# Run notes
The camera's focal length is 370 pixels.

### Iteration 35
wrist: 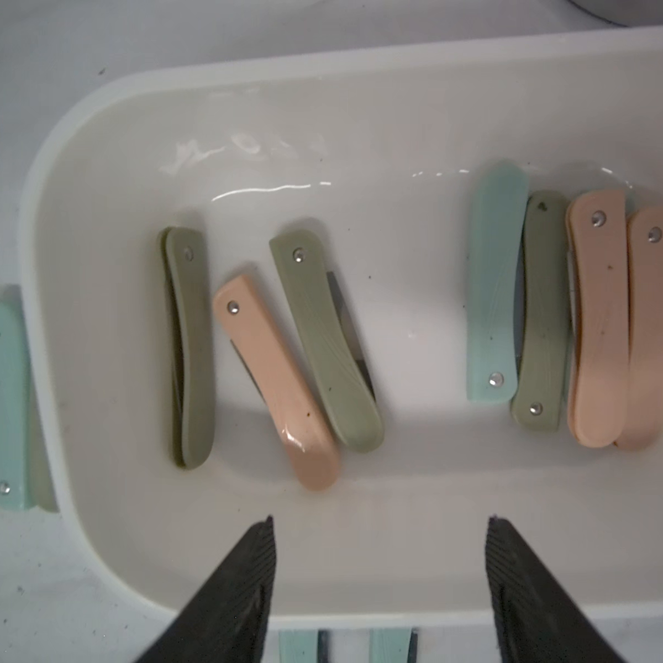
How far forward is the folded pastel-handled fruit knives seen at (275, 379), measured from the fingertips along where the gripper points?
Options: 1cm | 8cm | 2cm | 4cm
8cm
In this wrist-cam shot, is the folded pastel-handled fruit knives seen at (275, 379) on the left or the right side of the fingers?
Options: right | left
left

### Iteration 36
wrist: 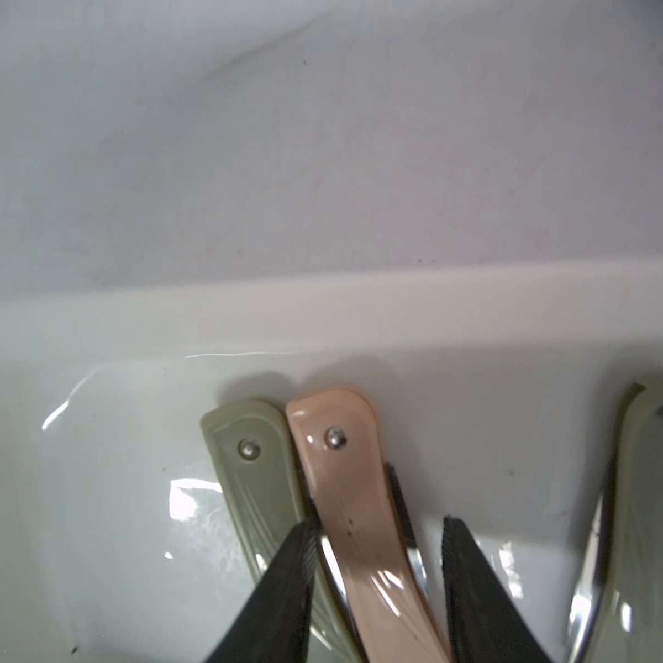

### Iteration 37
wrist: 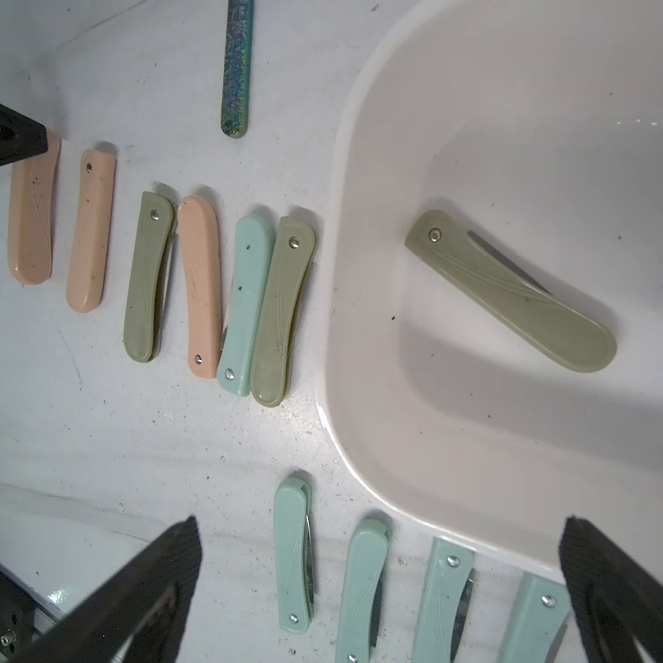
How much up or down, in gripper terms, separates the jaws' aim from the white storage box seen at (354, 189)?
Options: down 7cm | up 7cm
up 7cm
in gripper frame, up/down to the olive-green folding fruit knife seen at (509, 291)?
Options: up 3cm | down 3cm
up 3cm
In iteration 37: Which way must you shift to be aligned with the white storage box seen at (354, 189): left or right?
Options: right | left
left
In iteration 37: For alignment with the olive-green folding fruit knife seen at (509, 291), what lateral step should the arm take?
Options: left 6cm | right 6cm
right 6cm
